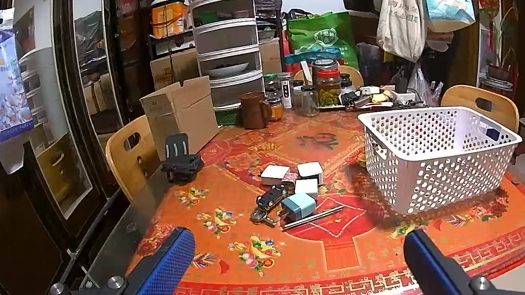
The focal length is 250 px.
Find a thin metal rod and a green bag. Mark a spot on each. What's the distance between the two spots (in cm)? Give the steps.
Thin metal rod: at (338, 209), depth ~ 44.7 cm
Green bag: at (327, 31), depth ~ 128.9 cm
Gap in the image plane ~ 83.7 cm
Depth gap = 128.9 - 44.7 = 84.2 cm
Distance = sqrt(gap in the image plane**2 + depth gap**2) = sqrt(83.7**2 + 84.2**2) = 118.7 cm
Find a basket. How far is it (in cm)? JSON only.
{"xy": [436, 156], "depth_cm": 33.3}
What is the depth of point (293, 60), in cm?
137.3
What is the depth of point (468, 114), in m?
0.50
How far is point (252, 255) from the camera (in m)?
0.36
